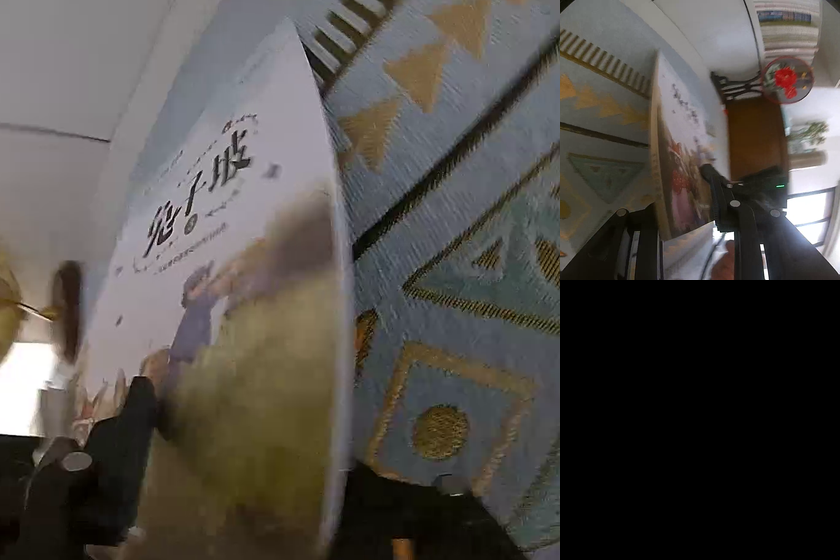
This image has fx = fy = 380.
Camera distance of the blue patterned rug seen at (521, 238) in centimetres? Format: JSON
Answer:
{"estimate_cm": 8.6}
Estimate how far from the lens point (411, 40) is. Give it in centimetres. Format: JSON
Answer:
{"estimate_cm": 10.8}
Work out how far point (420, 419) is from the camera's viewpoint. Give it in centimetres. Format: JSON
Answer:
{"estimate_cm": 10.2}
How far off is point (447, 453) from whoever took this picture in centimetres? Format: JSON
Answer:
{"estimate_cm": 9.4}
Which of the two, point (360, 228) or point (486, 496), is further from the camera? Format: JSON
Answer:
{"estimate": "point (360, 228)"}
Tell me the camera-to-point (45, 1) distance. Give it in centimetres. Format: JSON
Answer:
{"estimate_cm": 21.5}
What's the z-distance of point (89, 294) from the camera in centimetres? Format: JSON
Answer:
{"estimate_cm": 36.1}
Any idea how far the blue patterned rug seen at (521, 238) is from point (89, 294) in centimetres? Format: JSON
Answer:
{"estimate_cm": 38.2}
